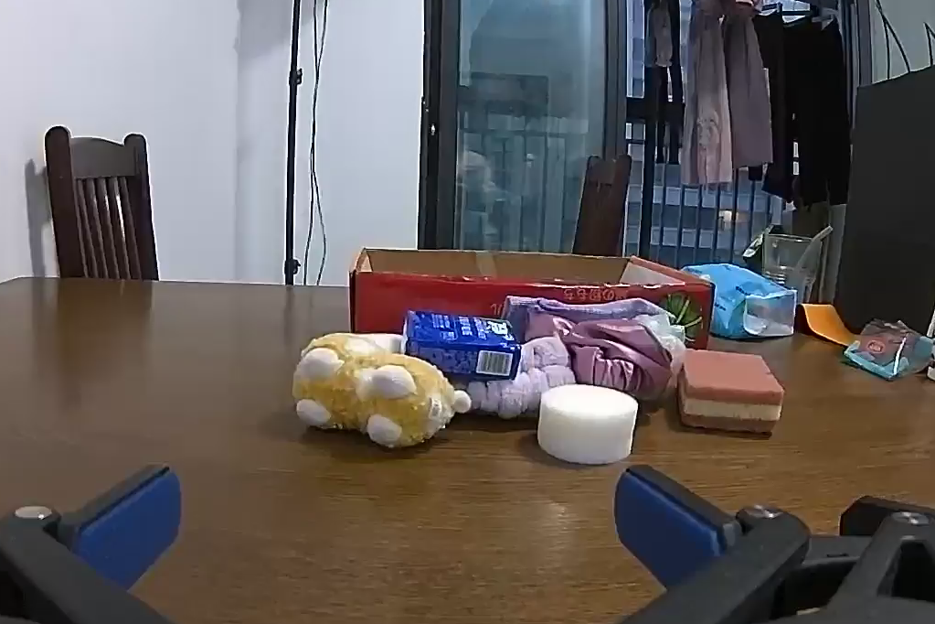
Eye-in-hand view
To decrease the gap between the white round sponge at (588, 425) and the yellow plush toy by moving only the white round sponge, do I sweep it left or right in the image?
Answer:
left
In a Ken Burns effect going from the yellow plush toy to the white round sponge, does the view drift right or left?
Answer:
right
